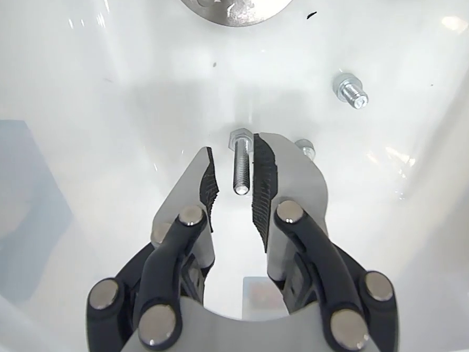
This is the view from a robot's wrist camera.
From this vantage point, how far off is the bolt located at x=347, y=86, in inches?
Around 4.6 inches.
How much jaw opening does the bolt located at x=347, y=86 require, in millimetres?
The bolt located at x=347, y=86: about 13 millimetres.
